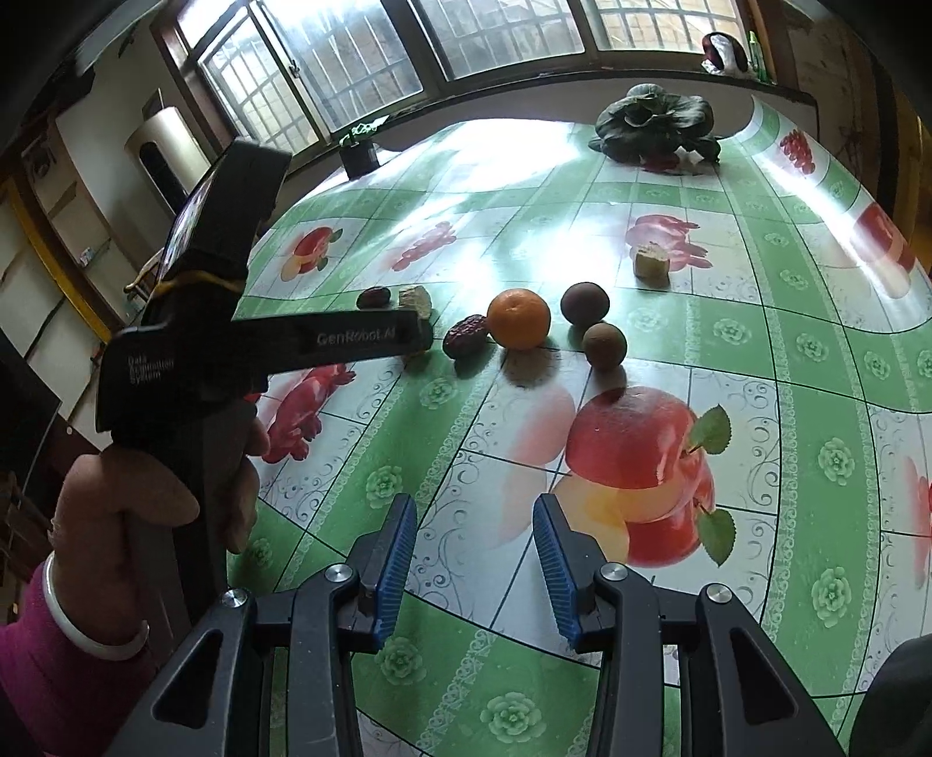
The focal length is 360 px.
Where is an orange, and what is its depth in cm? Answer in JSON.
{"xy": [519, 316], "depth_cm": 17.1}
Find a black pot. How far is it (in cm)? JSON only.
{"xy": [360, 159], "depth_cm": 45.2}
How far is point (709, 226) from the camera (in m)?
0.207
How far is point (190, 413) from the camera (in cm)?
8.7
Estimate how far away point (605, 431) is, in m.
0.146
